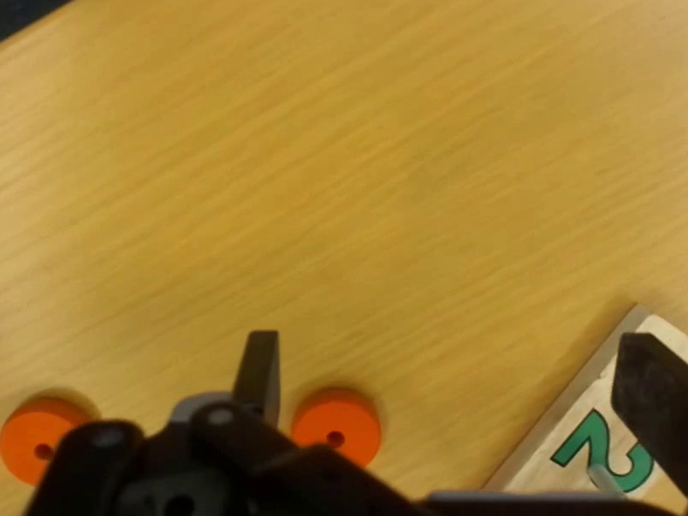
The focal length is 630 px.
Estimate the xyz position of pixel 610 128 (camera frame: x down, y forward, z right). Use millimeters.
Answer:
(-48, 236, 99)

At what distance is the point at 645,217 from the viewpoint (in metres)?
0.246

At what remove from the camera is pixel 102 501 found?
0.296 feet

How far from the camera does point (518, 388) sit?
0.264 meters

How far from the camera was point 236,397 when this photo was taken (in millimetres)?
123

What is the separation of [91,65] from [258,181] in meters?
0.070

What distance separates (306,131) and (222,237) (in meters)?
0.051

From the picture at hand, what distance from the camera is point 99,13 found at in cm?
21.6

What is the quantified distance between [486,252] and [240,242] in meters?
0.096

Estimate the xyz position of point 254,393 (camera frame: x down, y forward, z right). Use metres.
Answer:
(0.027, 0.125, -0.018)

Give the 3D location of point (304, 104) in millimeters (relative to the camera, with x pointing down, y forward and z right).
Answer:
(-56, 228, -15)

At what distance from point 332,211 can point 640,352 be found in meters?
0.124

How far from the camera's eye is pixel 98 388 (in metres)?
0.254

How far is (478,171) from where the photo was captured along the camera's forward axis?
23.8 centimetres

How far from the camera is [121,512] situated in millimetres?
92

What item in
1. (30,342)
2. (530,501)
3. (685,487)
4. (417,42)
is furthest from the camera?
(30,342)

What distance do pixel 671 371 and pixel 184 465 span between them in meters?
0.102

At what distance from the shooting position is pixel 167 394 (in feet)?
0.841

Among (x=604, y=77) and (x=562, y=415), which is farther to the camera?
(x=562, y=415)

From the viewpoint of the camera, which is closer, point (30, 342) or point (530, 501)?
point (530, 501)

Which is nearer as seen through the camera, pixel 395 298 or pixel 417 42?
pixel 417 42

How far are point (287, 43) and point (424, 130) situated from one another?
58 millimetres

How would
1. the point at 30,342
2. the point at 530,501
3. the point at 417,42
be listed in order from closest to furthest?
the point at 530,501, the point at 417,42, the point at 30,342
